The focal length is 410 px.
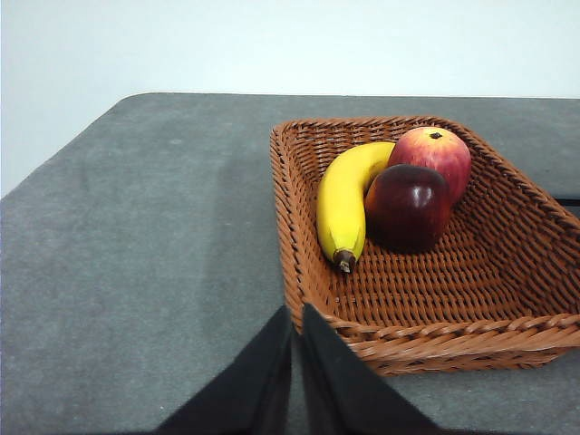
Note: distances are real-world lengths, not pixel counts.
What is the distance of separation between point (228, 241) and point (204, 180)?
4.82 inches

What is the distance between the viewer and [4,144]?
0.739 m

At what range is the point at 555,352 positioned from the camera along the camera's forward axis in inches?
9.37

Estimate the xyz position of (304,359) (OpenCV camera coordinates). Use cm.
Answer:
(0.2, 3.9, 11.2)

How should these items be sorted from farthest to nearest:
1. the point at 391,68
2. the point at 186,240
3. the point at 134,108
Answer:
the point at 391,68, the point at 134,108, the point at 186,240

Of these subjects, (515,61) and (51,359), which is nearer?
(51,359)

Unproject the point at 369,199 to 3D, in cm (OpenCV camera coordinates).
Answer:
(5.9, -1.5, 33.3)

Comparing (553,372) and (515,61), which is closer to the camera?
(553,372)

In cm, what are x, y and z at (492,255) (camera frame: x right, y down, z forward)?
(15.5, 2.9, 32.8)

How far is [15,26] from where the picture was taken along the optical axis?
0.649 meters

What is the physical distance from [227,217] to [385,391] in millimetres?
331

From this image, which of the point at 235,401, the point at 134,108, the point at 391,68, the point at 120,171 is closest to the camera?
the point at 235,401

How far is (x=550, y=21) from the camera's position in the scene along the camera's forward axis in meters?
0.667

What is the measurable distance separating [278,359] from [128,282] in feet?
0.850

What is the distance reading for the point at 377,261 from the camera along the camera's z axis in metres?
0.326

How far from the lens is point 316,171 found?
1.432ft

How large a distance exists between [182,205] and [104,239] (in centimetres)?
8.1

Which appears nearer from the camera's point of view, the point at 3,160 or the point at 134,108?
the point at 134,108

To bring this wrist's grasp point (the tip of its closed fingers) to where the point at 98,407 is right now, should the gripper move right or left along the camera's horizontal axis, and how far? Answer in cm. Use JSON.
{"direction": "left", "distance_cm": 11.2}

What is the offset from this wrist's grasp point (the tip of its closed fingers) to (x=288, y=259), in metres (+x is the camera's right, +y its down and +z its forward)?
(-0.006, -0.005, 0.117)

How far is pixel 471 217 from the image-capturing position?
14.32 inches

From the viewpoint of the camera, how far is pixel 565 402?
9.24 inches

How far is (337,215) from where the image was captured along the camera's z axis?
0.307 meters

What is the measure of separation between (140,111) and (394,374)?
57.4 centimetres

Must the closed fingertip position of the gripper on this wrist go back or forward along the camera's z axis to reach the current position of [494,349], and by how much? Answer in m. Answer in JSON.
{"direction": "forward", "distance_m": 0.072}

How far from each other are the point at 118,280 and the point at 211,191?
150 mm

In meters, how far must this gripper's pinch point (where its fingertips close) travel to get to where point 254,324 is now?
0.167
